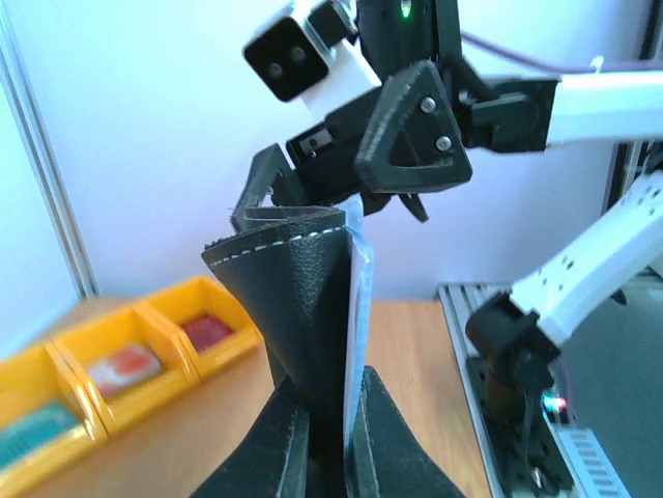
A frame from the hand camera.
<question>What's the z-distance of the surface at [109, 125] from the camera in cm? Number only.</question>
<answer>70.9</answer>
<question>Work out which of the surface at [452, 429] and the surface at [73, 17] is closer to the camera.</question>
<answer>surface at [452, 429]</answer>
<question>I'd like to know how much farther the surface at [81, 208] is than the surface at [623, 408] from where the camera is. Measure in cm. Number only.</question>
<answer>29.8</answer>
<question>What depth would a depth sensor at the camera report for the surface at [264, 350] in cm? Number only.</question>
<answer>63.1</answer>
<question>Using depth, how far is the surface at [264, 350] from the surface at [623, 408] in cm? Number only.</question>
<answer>47.9</answer>
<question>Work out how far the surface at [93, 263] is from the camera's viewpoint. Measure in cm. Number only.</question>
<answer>83.1</answer>
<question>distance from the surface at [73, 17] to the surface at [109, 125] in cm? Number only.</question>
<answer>16.8</answer>
